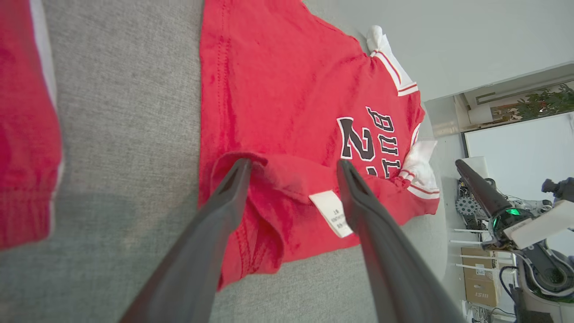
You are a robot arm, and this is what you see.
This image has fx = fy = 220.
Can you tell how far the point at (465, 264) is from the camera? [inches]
I'd estimate 82.8 inches.
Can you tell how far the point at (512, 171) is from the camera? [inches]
I'd estimate 105.5 inches.
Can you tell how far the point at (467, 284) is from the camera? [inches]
I'd estimate 80.9 inches.
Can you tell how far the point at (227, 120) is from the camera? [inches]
I'd estimate 5.6 inches.
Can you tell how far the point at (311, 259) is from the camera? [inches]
I'd estimate 7.1 inches.
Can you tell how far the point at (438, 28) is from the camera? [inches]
I'd estimate 26.6 inches.
